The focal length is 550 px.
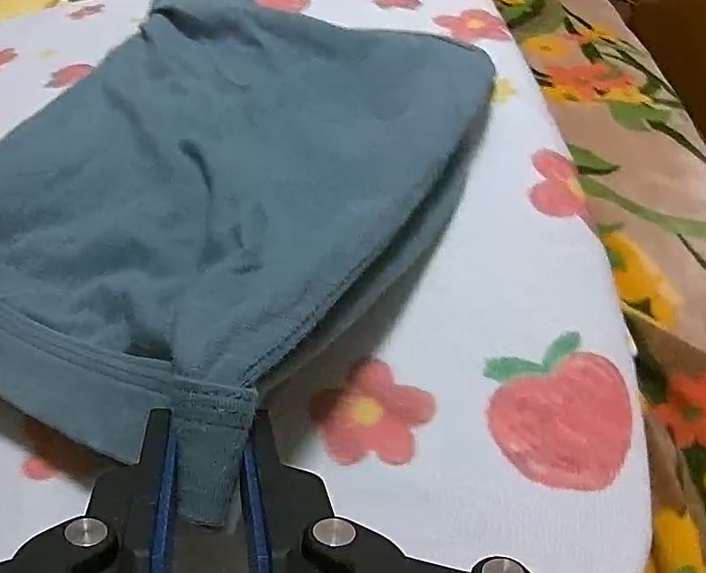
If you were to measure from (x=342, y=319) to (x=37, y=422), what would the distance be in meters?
0.09

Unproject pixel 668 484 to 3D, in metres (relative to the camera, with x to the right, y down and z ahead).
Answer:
(0.242, 0.139, 0.346)

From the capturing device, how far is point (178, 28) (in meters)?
0.27

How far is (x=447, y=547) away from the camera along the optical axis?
121 millimetres

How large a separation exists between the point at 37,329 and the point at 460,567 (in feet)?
0.43

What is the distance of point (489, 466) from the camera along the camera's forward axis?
0.13m

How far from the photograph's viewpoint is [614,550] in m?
0.12

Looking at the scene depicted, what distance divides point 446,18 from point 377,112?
0.14m

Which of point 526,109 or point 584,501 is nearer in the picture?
point 584,501

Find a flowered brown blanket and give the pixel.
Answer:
(704, 303)

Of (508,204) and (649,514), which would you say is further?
(508,204)

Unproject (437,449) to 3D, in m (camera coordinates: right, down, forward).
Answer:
(0.023, 0.041, 0.138)

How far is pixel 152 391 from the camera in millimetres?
130

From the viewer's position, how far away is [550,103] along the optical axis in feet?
2.24

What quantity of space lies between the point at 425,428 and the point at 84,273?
0.374 feet

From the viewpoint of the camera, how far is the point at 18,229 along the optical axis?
0.562 ft

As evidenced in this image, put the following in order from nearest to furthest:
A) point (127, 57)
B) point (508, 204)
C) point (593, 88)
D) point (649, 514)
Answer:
point (649, 514), point (508, 204), point (127, 57), point (593, 88)

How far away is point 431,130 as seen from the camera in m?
0.20
